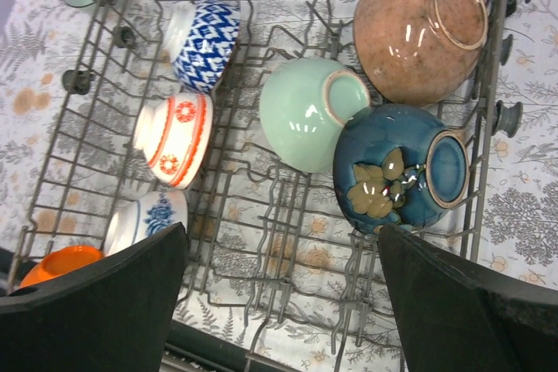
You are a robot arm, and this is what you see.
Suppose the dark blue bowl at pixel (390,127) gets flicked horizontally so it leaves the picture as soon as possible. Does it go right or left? right
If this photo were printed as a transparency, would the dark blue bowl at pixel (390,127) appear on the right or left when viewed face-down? left
